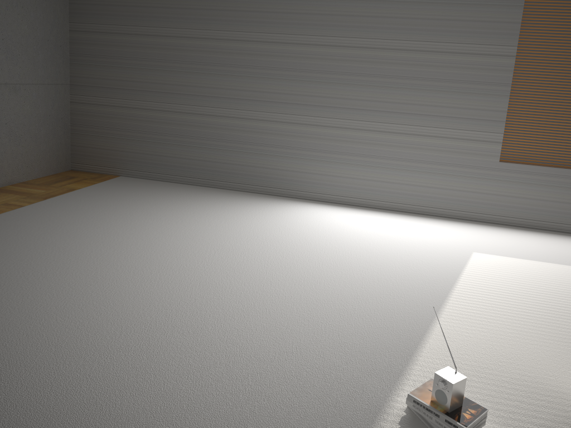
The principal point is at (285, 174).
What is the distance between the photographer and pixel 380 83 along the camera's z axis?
5258 mm

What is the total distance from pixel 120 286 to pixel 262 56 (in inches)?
127

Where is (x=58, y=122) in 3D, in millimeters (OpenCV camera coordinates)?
(-2773, -640, 6030)

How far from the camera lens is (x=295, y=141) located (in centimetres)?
559

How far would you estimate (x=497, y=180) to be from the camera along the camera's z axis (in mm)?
5148

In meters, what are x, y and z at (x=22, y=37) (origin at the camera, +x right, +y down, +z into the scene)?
(-2.83, -1.48, 5.31)

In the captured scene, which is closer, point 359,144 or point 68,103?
point 359,144

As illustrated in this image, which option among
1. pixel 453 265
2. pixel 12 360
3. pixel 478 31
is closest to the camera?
pixel 12 360

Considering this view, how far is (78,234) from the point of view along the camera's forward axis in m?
3.98

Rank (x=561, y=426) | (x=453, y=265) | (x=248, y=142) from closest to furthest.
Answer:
(x=561, y=426)
(x=453, y=265)
(x=248, y=142)

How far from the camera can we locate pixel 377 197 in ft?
18.0

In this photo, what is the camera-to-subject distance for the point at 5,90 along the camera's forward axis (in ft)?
17.0

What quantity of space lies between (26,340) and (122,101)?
4.03 metres

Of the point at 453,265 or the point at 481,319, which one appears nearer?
the point at 481,319

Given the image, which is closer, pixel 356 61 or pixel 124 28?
pixel 356 61

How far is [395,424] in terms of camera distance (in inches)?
79.7

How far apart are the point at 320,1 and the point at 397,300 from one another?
338 cm

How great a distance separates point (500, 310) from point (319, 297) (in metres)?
1.17

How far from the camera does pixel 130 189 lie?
559cm

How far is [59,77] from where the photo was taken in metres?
5.95

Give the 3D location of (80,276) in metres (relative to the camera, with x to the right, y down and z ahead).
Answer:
(-1.34, 0.66, 3.22)

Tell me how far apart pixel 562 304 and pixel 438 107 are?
2.43 meters

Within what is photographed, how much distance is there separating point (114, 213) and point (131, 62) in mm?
2135
